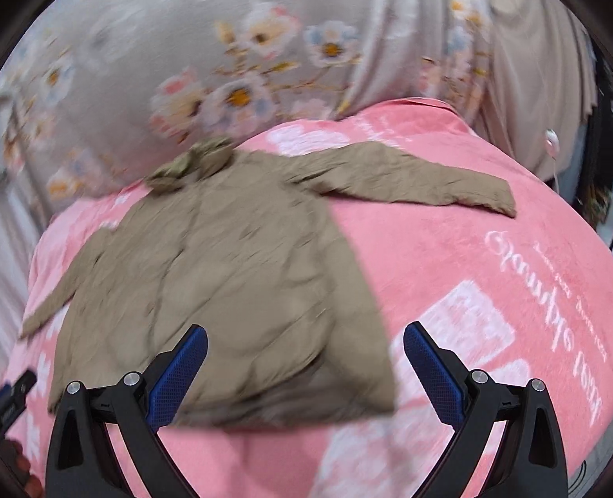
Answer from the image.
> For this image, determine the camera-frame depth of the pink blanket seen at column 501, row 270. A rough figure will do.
24 centimetres from the camera.
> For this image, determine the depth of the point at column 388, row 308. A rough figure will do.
25 centimetres from the camera.
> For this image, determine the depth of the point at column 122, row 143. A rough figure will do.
53 centimetres from the camera.
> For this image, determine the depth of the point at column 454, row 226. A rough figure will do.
31 centimetres from the camera.
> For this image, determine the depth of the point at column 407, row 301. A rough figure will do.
25 centimetres from the camera.
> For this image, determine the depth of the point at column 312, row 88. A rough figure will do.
63 centimetres from the camera.
